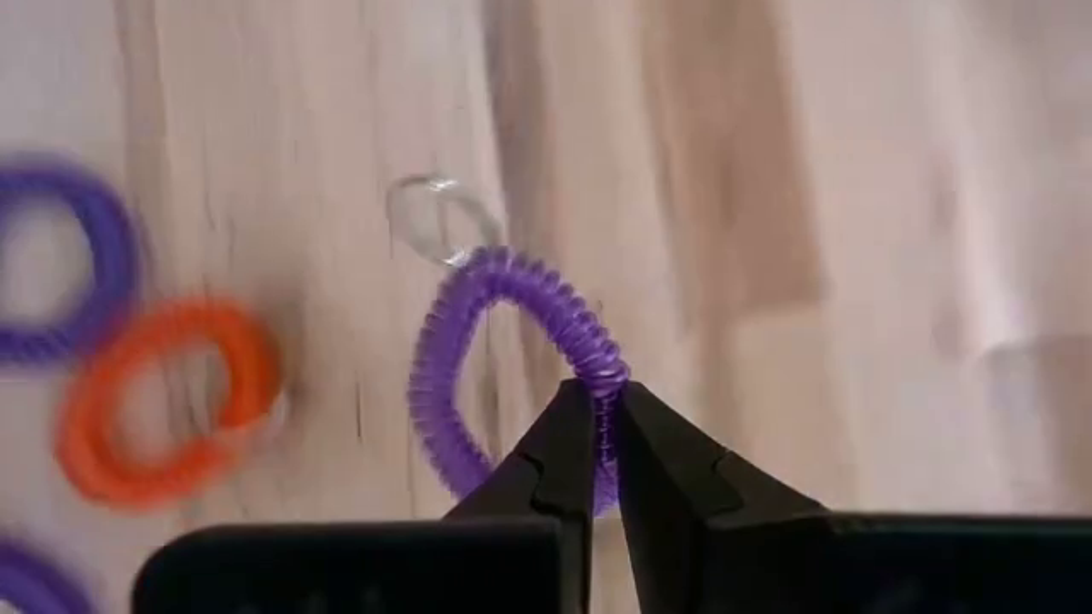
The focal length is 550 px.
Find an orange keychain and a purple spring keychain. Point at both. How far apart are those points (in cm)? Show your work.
Orange keychain: pixel (130, 485), depth ≈ 13.8 cm
Purple spring keychain: pixel (31, 178), depth ≈ 14.3 cm
Gap in the image plane ≈ 8.4 cm
Depth gap = 14.3 - 13.8 = 0.5 cm
Straight-line distance = √(gap in the image plane² + depth gap²) = √(8.4² + 0.5²) = 8.4 cm
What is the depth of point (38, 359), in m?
0.142
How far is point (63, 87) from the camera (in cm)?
14.9
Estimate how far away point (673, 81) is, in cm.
15.9
